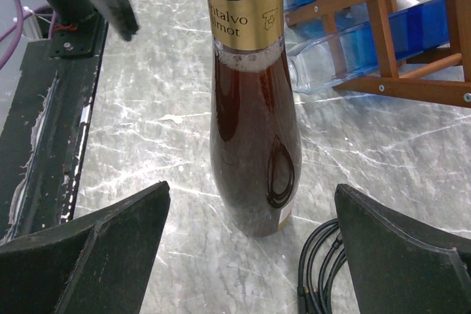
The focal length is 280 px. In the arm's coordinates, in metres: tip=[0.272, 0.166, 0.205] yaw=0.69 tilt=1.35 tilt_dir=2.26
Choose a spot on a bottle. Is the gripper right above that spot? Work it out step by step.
Bottle: pixel (255, 139)
Where the gripper would land: (258, 252)
Gap right in the image ≈ 0.002 m
Gap up in the image ≈ 0.032 m
Image right, in the arm's axes = (cos(yaw), sin(yaw)) = (cos(0.69), sin(0.69)) = (0.771, 0.637)
Image up, in the arm's axes = (-sin(yaw), cos(yaw)) = (-0.637, 0.771)
Move = gap right * image right + gap up * image up = 0.002 * (0.771, 0.637) + 0.032 * (-0.637, 0.771) = (-0.019, 0.026) m
New position = tip + move = (0.272, 0.166) + (-0.019, 0.026) = (0.253, 0.192) m
Length of the move = sqrt((-0.019)^2 + 0.026^2) = 0.032 m
Lined up (within 0.02 m)? 0.032 >= 0.02, so no
